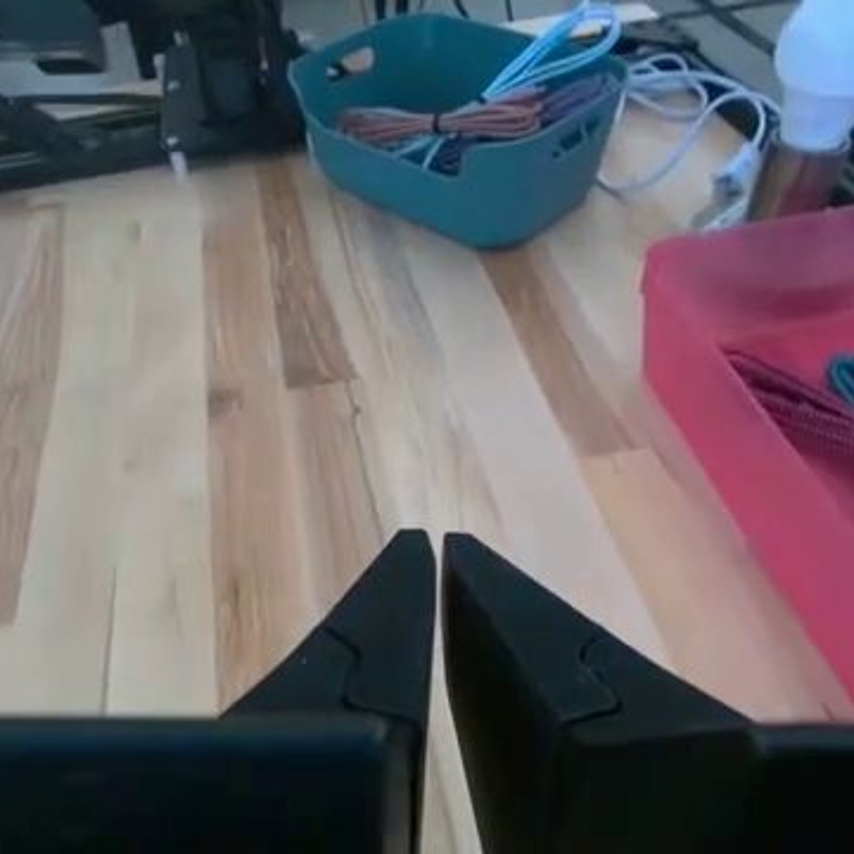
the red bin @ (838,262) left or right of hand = right
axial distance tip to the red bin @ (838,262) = 30.6 cm
